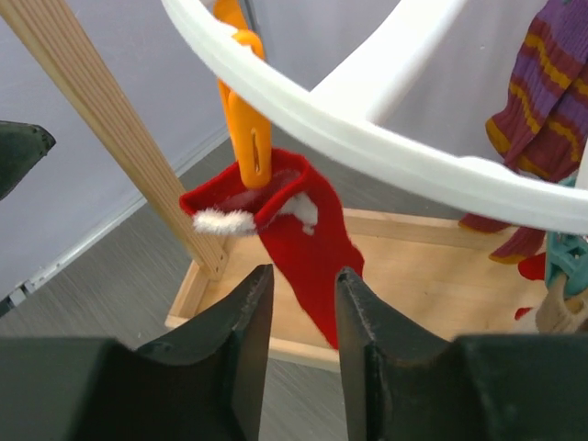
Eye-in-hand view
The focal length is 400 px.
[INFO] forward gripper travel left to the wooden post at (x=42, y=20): 0.23m
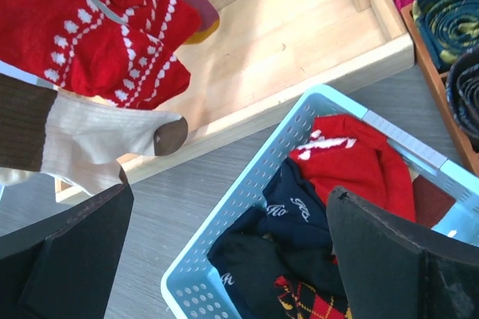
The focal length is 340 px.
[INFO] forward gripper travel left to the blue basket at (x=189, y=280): 0.07m
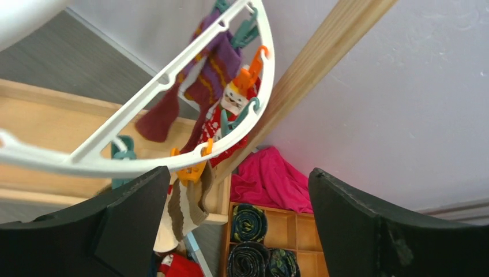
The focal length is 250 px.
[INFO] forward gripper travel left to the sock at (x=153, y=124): 0.26m
